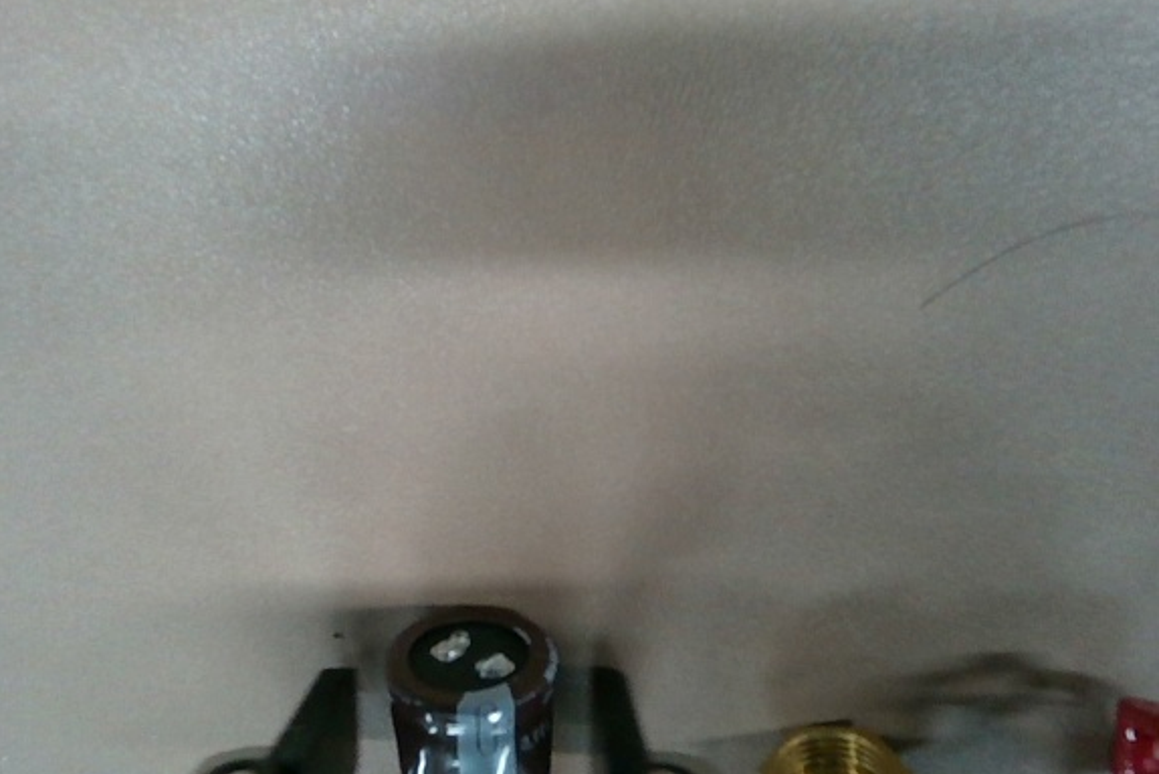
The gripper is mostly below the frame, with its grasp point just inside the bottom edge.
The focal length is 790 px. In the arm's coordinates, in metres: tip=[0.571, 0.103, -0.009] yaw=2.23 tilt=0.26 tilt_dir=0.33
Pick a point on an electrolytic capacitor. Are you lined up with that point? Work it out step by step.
Electrolytic capacitor: pixel (469, 760)
Spot straight below the gripper: (470, 739)
Offset right in the picture ≈ 0.005 m
Offset up in the picture ≈ 0.021 m, ignoring height (the point only appears below the landing spot because of the viewpoint)
Picture right, in the arm's axes = (cos(yaw), sin(yaw)) = (cos(2.23), sin(2.23)) = (-0.612, 0.790)
Picture up, in the arm's axes = (-sin(yaw), cos(yaw)) = (-0.790, -0.612)
Move = offset right · picture right + offset up · picture up = 0.005 · (-0.612, 0.790) + 0.021 · (-0.790, -0.612) = (-0.020, -0.009) m
Goal = tip + move = (0.571, 0.103) + (-0.020, -0.009) = (0.551, 0.094) m
Distance to move = √((-0.020)² + (-0.009)²) = 0.022 m
Lined up (within 0.02 m)? 0.022 ≥ 0.02, so no
